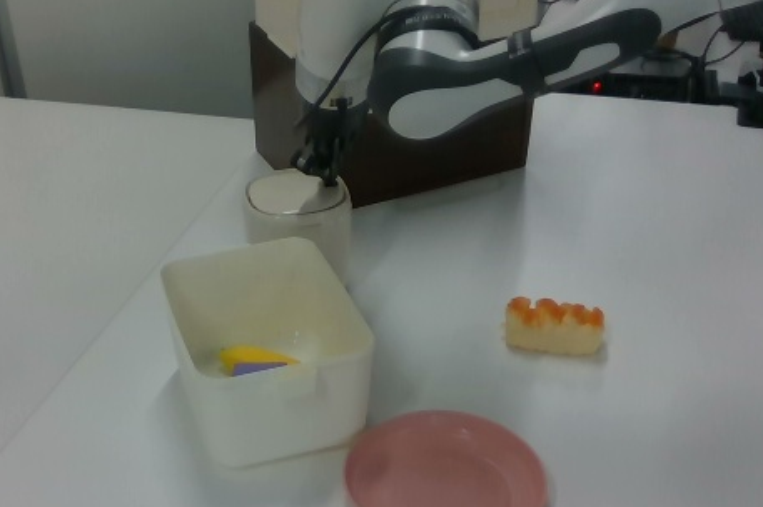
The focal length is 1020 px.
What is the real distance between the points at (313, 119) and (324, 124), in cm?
1.5
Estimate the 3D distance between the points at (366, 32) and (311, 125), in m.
0.17
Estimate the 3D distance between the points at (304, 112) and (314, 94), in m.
0.06
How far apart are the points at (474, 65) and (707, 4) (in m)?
0.20
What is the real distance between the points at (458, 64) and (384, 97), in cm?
7.3
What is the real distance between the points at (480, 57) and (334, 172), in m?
0.36
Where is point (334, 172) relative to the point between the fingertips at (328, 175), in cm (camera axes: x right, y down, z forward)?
0.7, -0.2, -1.3
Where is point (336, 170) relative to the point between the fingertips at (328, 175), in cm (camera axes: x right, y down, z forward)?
0.9, -0.3, -1.9
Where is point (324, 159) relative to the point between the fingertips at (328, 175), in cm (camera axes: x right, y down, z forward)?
-0.8, -1.1, -5.0
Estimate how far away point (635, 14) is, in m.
0.87
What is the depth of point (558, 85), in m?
0.93
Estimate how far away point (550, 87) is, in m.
0.93
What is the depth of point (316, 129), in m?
1.14
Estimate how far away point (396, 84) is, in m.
0.94
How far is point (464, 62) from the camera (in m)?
0.93
